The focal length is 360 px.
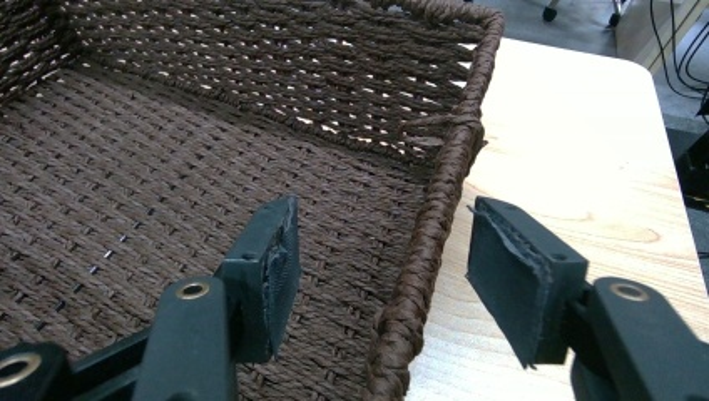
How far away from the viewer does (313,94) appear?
264 mm

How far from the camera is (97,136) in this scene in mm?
278

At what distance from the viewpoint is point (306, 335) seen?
0.194m

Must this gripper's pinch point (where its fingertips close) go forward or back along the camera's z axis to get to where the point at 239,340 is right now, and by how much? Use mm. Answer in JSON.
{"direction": "back", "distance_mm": 38}

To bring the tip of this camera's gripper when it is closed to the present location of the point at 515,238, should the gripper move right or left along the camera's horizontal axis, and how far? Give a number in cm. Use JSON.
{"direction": "right", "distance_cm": 2.8}

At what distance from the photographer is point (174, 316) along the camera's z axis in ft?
0.197

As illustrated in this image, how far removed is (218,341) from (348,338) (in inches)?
5.88

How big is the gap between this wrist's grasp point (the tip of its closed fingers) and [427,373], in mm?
122

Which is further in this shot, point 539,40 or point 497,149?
point 539,40

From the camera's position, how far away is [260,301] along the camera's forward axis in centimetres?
7.3

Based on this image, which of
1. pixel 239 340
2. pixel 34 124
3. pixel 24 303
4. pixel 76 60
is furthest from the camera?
pixel 76 60

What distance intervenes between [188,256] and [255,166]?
0.079 meters

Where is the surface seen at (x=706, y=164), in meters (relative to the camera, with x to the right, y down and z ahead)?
(1.034, -0.104, 1.060)

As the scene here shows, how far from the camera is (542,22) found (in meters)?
1.673

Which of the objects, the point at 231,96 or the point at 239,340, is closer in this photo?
the point at 239,340

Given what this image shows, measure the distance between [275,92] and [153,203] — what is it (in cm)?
11.8

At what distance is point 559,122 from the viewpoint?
12.62 inches

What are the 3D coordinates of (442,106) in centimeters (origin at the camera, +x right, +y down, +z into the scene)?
(5.6, -5.9, 22.9)

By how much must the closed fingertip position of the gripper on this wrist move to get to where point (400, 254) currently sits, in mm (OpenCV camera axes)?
(20, 27, 111)

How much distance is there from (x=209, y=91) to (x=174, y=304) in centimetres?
27.8

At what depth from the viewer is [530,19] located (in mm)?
1694

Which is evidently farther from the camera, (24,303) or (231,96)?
(231,96)

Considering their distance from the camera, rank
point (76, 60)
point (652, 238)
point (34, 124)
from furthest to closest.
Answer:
point (76, 60) > point (34, 124) > point (652, 238)

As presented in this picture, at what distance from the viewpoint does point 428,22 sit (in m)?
0.204

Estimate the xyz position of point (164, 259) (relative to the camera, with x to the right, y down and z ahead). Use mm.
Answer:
(-113, 36, 217)

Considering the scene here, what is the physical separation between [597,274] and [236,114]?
284 millimetres

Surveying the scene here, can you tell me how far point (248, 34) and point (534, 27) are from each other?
1783 millimetres
